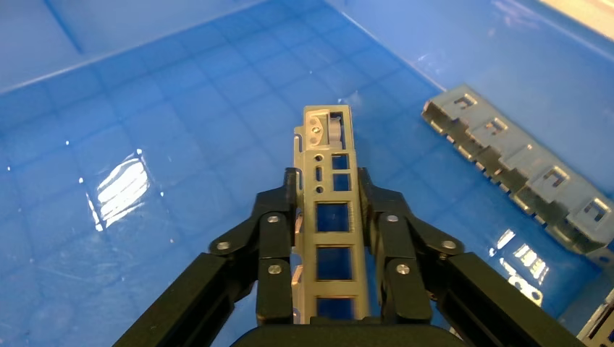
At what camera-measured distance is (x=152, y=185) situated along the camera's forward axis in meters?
0.176

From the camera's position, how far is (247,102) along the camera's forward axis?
21.0 cm

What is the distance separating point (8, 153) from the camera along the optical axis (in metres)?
0.184

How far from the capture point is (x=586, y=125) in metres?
0.162

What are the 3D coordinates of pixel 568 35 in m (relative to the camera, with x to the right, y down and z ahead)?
(0.127, -0.070, 0.153)

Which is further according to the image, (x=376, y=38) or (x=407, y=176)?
(x=376, y=38)

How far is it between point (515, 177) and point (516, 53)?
69mm

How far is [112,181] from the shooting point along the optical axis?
176mm

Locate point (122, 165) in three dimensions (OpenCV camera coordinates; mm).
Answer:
(-108, -7, 182)

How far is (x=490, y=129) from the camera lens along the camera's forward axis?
183mm

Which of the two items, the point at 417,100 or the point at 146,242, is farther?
the point at 417,100

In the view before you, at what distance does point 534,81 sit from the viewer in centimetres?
17.2

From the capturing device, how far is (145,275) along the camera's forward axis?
15.1cm

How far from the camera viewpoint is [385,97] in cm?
21.5

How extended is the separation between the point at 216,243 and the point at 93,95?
16.9cm

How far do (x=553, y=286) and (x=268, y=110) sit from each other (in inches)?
7.24

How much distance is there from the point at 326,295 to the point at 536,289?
10.8cm

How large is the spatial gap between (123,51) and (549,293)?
306 mm

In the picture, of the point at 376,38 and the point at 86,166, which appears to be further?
the point at 376,38

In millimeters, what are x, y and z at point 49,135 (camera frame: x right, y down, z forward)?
(-158, -26, 191)

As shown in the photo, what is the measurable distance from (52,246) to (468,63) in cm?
25.7
